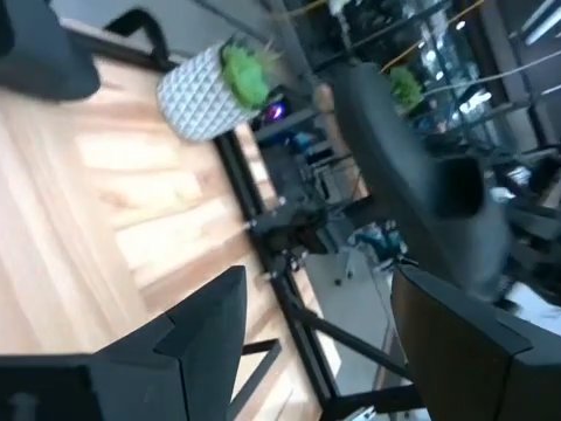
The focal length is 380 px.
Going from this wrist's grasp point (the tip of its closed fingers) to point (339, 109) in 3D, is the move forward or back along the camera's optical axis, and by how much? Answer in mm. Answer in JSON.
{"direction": "forward", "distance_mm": 163}

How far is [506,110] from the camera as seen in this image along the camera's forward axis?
4456 mm

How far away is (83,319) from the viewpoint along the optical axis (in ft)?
1.112

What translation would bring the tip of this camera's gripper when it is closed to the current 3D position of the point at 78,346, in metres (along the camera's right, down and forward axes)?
(-0.187, 0.099, 0.218)

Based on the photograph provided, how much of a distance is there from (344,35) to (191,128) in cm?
423.9

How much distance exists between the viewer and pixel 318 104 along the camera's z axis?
1.972 metres

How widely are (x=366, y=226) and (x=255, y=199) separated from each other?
235 mm

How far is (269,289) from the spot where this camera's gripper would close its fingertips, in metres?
0.655

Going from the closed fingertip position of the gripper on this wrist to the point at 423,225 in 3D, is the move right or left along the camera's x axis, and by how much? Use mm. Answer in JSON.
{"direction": "right", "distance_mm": 98}

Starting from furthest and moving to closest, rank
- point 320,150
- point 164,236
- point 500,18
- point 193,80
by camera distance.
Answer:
point 500,18 > point 320,150 > point 193,80 > point 164,236

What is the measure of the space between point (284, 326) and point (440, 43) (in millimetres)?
4683

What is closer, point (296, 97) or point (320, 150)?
point (296, 97)

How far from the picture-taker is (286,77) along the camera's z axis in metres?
4.360

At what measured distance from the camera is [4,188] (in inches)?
12.40

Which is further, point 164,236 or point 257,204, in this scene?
point 257,204

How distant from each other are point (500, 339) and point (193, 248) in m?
0.549

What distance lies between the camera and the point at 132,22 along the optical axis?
613 mm

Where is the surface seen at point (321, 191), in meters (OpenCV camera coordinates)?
(0.339, -0.158, 3.114)

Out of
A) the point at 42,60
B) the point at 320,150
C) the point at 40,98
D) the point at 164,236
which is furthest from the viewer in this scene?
the point at 320,150

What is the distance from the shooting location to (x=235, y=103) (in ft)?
1.976

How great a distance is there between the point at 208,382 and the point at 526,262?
37.6cm

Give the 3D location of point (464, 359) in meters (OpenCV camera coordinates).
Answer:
(0.034, 0.028, 0.069)

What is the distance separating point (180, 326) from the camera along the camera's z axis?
2.66 inches

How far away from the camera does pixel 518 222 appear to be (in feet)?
1.161

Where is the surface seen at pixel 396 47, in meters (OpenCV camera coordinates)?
(1.389, -1.949, 4.514)

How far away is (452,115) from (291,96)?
9.362 ft

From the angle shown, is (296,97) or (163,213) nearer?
(163,213)
